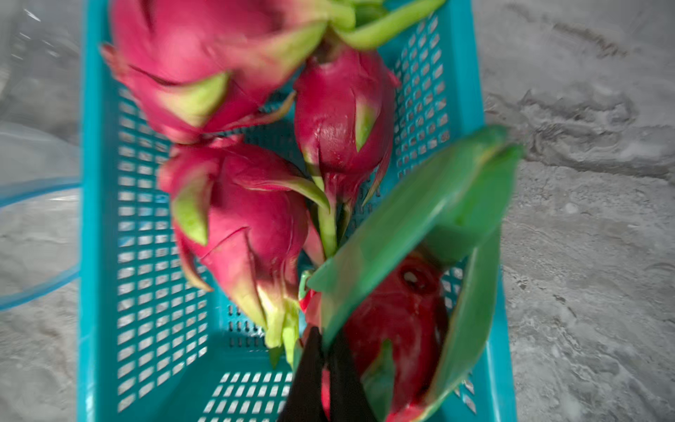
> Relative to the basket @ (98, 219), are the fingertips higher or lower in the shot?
lower
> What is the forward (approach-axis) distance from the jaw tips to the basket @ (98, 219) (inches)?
3.0
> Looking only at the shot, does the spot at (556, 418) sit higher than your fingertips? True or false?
false
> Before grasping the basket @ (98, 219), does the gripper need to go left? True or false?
true
